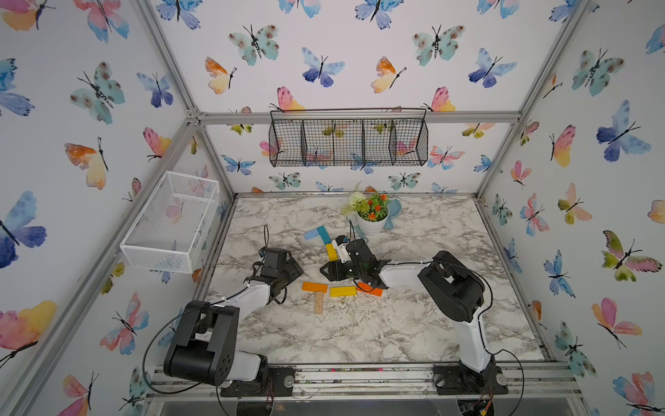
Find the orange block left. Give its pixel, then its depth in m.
(306, 286), 0.938 m
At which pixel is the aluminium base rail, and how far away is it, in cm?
(470, 382), 65.2 cm
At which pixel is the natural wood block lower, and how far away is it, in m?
(318, 308), 0.883 m
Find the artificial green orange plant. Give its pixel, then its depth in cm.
(374, 208), 98.4 cm
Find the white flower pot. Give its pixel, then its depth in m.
(373, 228), 1.036 m
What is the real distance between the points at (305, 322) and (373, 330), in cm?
22.8
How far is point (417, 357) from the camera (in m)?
0.801
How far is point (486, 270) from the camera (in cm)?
98.9
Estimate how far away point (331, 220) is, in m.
1.148
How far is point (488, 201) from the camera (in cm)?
122.1
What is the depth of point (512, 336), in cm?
84.0
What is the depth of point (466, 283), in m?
0.557
